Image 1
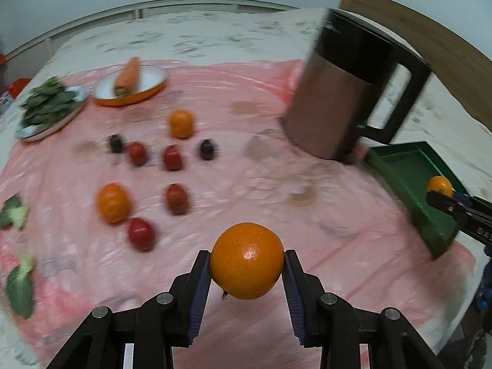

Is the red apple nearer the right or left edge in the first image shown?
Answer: left
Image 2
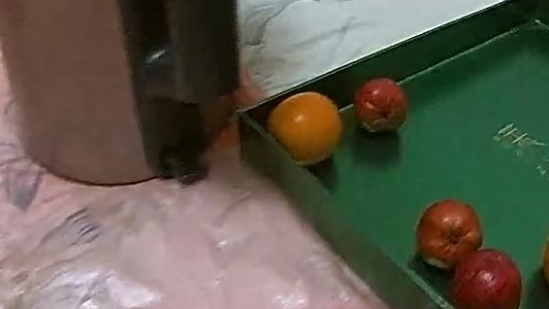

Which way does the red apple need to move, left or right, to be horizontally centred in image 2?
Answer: left
